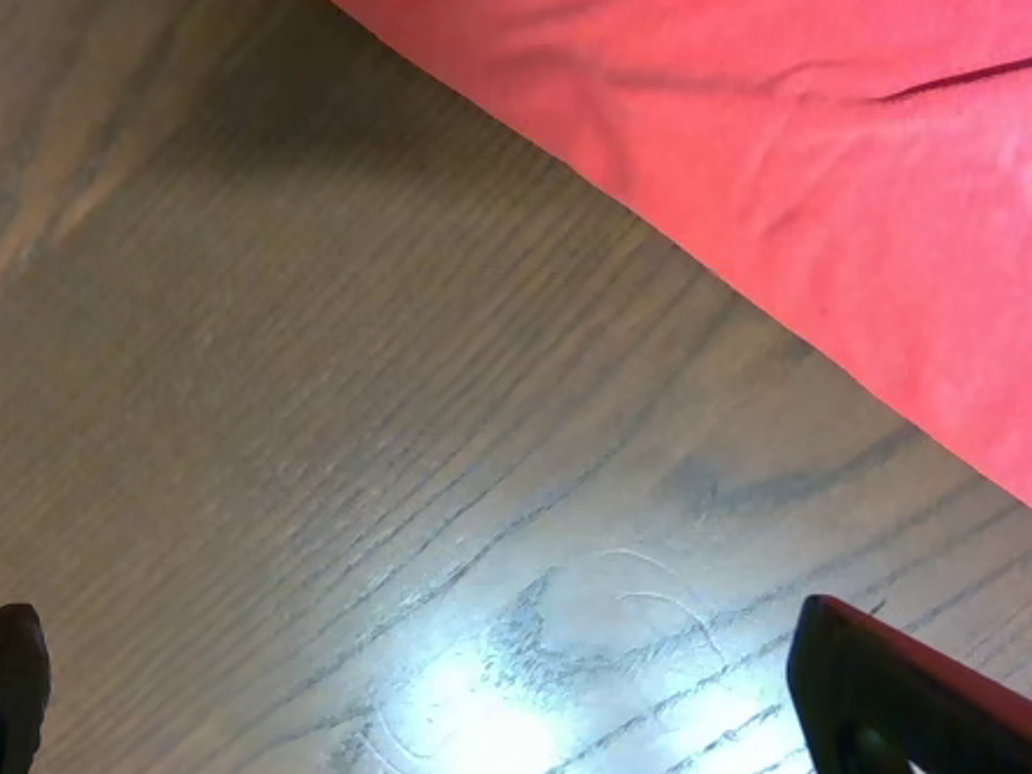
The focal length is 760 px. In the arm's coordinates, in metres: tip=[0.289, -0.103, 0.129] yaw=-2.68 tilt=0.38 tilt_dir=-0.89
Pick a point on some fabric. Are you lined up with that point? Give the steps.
Fabric: at (877, 131)
Where the gripper would land: (453, 473)
Offset right in the image ≈ 0.119 m
Offset up in the image ≈ 0.100 m
Image right, in the arm's axes = (cos(yaw), sin(yaw)) = (cos(-2.68), sin(-2.68)) = (-0.895, -0.445)
Image up, in the arm's axes = (-sin(yaw), cos(yaw)) = (0.445, -0.895)
Move = offset right × image right + offset up × image up = 0.119 × (-0.895, -0.445) + 0.100 × (0.445, -0.895) = (-0.062, -0.142) m
Target = tip + move = (0.289, -0.103) + (-0.062, -0.142) = (0.227, -0.245) m
Distance to move = √((-0.062)² + (-0.142)²) = 0.155 m
Lined up (within 0.02 m)? 0.155 ≥ 0.02, so no
